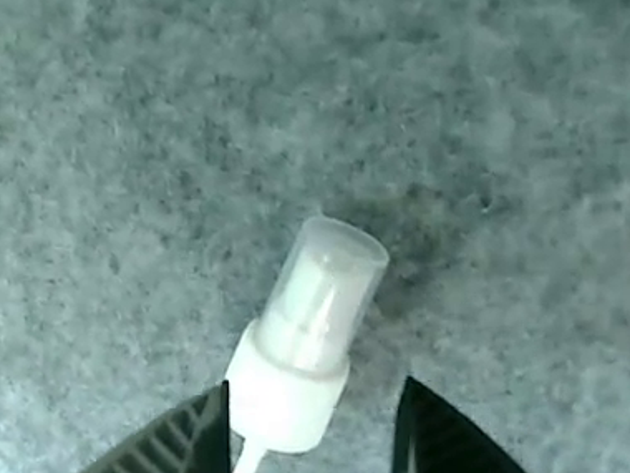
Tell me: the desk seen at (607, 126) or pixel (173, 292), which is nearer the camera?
the desk seen at (607, 126)
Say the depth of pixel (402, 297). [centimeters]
That's 15cm.
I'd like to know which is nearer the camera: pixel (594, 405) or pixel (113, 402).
Pixel (594, 405) is closer.
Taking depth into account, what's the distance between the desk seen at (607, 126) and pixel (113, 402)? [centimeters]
~13cm
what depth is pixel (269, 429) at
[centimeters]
Looks like 14cm.
